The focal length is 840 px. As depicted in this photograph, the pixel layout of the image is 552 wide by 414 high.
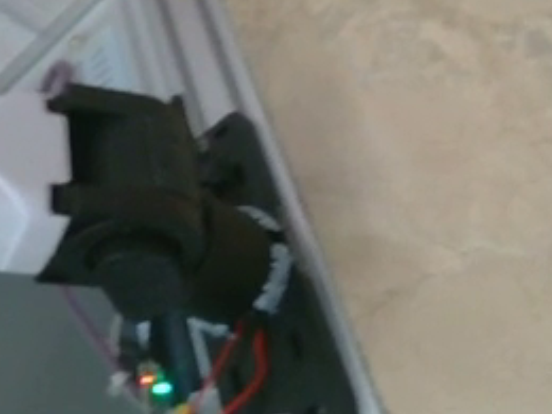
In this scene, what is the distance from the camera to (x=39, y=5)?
0.665 metres

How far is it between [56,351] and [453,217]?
28.3 cm

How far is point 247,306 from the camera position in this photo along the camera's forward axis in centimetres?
42.8

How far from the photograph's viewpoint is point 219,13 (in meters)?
0.552

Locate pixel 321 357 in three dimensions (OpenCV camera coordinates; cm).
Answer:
(2.1, 7.2, 40.9)

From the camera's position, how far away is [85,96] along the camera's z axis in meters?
0.350

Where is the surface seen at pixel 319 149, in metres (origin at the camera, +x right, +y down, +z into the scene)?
(0.023, -0.032, 0.463)

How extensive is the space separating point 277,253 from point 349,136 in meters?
0.075

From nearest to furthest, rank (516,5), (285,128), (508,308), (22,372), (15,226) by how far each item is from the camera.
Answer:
1. (15,226)
2. (508,308)
3. (516,5)
4. (285,128)
5. (22,372)

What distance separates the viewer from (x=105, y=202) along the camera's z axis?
328 mm

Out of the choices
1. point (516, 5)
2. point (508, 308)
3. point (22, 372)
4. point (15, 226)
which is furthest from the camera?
point (22, 372)

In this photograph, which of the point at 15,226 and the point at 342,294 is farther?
the point at 342,294

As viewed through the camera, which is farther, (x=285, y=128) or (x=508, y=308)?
(x=285, y=128)

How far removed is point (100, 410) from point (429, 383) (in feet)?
0.708

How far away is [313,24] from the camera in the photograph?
0.497 metres

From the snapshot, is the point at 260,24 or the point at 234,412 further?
the point at 260,24

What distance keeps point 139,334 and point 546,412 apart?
243mm

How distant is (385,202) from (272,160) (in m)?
0.081

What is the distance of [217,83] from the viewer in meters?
0.529

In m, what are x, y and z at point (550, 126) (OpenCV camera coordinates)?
(0.122, -0.036, 0.385)

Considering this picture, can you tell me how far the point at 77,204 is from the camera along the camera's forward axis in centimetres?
32.3

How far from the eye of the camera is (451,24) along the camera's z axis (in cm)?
43.7

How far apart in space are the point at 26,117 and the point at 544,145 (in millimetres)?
227
